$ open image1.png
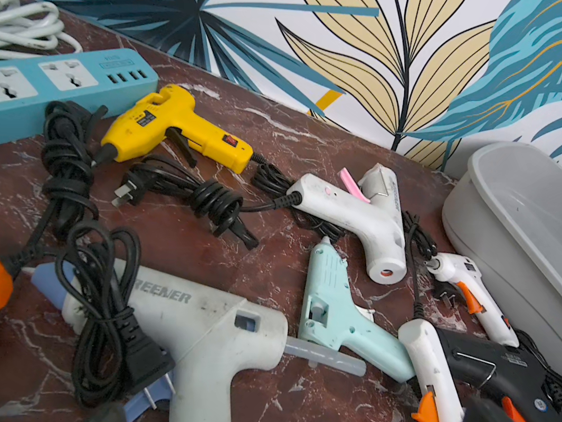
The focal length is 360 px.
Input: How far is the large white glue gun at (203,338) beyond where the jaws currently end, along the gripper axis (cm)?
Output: 10.5 cm
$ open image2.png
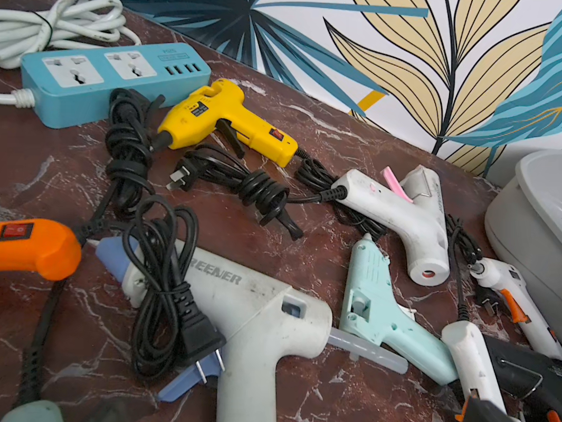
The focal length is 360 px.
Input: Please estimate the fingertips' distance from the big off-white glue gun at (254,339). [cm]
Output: 13.7 cm
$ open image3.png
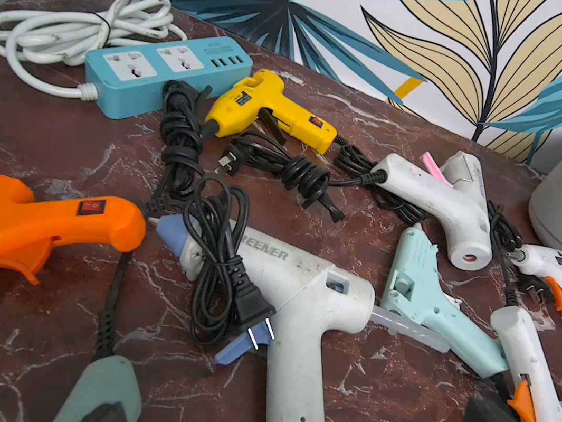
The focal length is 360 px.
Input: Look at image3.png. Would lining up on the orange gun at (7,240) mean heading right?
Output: No
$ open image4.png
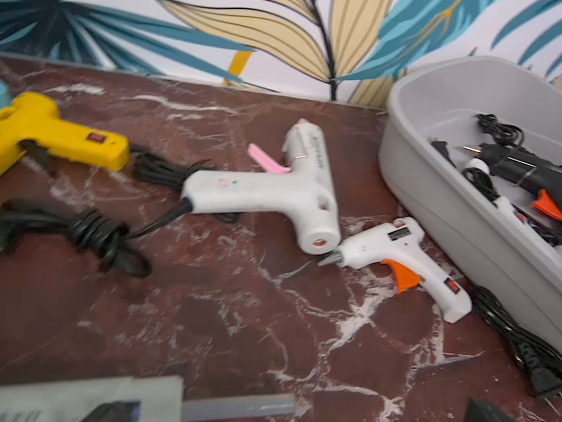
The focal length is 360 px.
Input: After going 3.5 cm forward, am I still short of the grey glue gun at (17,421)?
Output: Yes
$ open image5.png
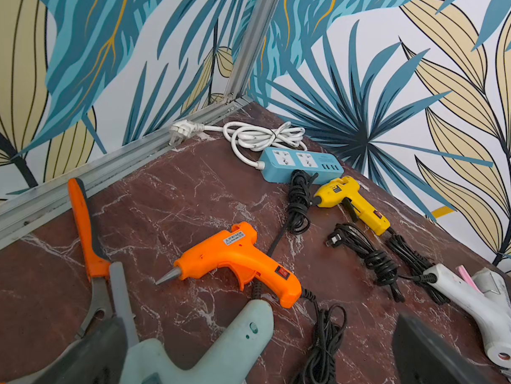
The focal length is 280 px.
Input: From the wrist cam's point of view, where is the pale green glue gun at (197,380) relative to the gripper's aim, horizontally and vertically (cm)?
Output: Left 4.6 cm and down 14.1 cm
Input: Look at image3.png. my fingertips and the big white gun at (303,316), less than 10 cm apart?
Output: No
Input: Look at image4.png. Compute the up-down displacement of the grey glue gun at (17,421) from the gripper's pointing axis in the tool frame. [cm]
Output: Down 8.8 cm
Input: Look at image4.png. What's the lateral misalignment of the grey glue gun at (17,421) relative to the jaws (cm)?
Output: Left 14.6 cm
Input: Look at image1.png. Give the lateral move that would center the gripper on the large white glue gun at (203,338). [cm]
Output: Left 5.7 cm
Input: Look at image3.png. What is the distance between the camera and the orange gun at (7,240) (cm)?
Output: 20.1 cm
